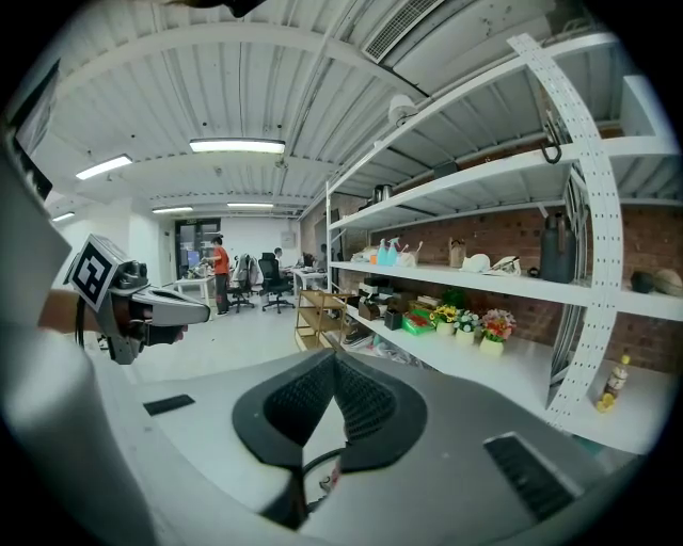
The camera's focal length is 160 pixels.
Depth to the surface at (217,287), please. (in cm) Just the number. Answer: 270.7
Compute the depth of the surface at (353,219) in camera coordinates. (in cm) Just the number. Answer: 130.8
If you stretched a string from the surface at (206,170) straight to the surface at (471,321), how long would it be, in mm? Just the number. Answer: 4212
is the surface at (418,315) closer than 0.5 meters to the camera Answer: no
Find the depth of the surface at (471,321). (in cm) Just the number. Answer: 70.2
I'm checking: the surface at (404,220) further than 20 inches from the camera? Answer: yes
